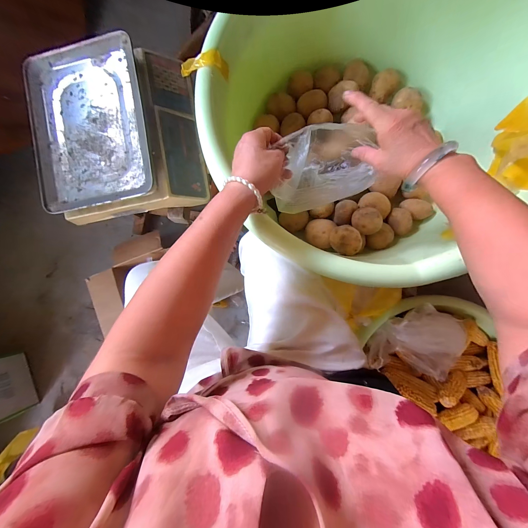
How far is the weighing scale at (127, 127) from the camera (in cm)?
49.2
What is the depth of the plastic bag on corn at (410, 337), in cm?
66.0
